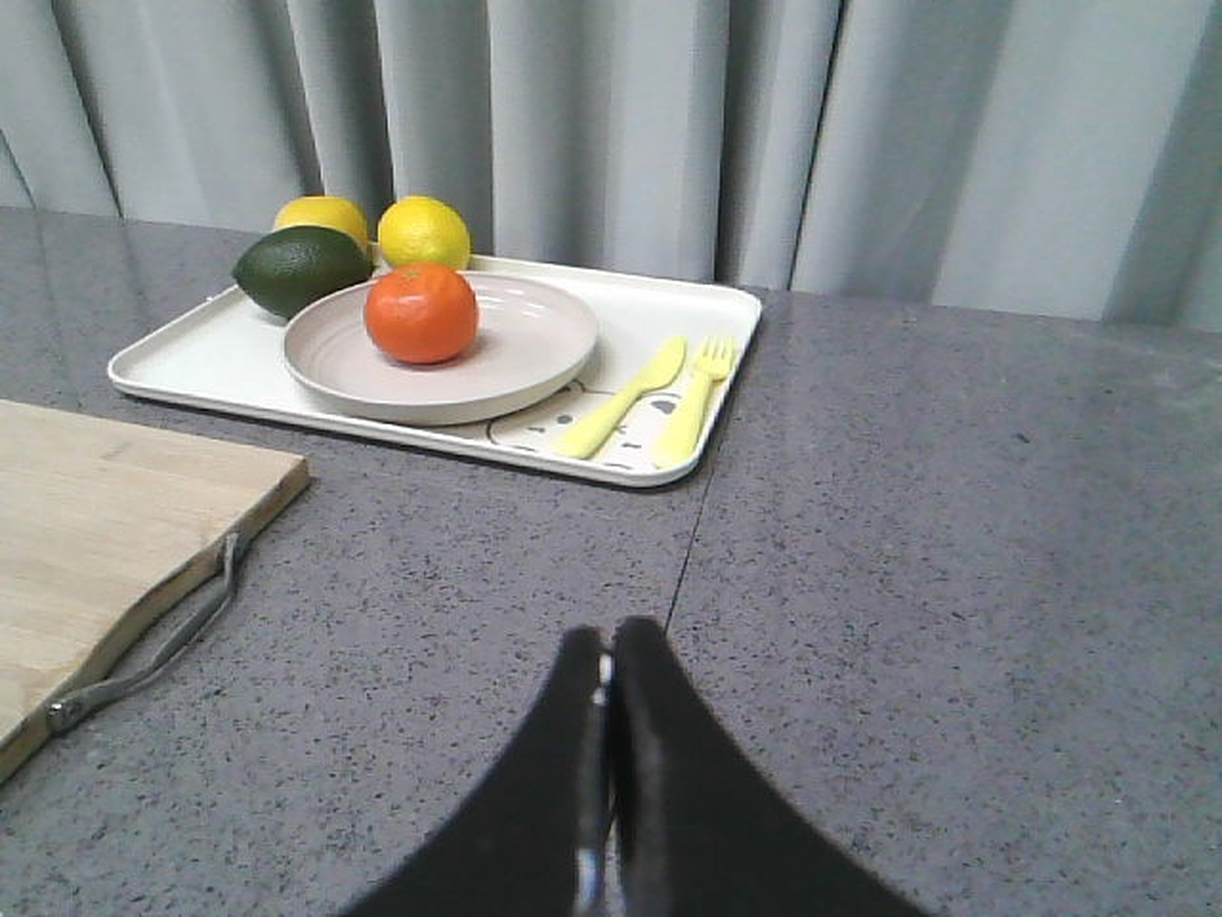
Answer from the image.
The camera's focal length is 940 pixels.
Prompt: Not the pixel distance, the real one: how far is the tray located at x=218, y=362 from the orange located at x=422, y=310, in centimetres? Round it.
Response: 15 centimetres.

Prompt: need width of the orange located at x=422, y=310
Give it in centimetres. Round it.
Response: 7 centimetres.

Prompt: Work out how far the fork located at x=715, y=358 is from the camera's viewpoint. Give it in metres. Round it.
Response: 0.61 metres.

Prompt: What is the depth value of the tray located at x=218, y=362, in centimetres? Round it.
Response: 62 centimetres.

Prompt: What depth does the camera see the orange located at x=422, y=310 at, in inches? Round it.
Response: 23 inches.

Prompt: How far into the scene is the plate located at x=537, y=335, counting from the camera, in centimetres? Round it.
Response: 66 centimetres.

